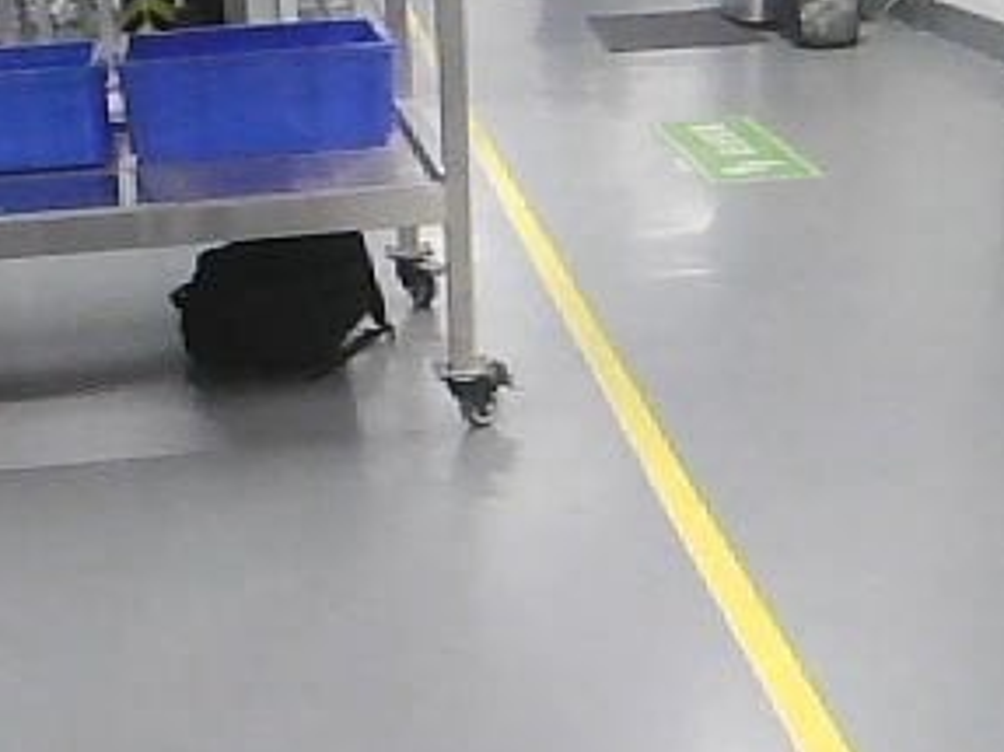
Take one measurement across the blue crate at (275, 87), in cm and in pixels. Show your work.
Physical size ≈ 43.2 cm
Edges: (128, 97), (393, 80)
Apparent size = √((393 − 128)² + (97 − 80)²) = 266 px
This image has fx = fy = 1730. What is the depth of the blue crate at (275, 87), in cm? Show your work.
Depth = focal length × physical size / apparent size = 1730 × 43.2 / 266 = 281.0 cm
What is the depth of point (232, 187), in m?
2.634
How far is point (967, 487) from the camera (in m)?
2.433
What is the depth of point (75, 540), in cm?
241.9
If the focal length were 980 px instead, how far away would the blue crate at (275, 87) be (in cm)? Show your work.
Depth = focal length × physical size / apparent size = 980 × 43.2 / 266 = 159.2 cm
